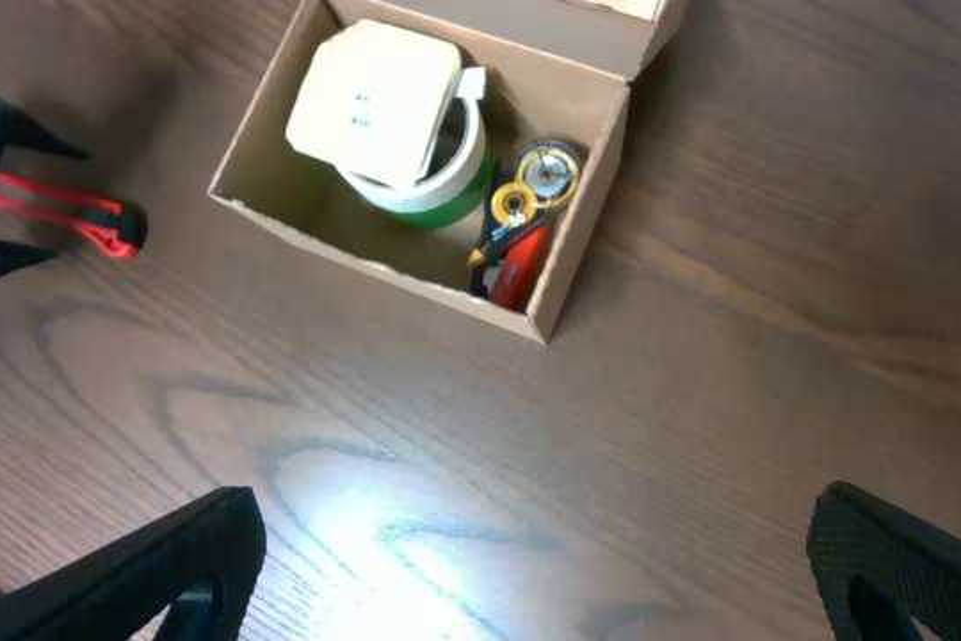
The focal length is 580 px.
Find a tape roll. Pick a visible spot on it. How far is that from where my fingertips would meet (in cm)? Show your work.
Where the fingertips would meet: at (531, 530), depth ≈ 9.5 cm
Tape roll: at (444, 196), depth ≈ 33.8 cm
Ahead = object depth - fingertip depth = 33.8 - 9.5 = 24.3 cm
Right of the fingertips ≈ -5.1 cm
Down from the fingertips ≈ -10.6 cm
Straight-line distance = √(ahead² + right² + down²) = √(24.3² + (-5.1)² + (-10.6)²) = 27.0 cm
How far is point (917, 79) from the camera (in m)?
0.385
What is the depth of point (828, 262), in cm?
36.9
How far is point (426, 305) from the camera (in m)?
0.390
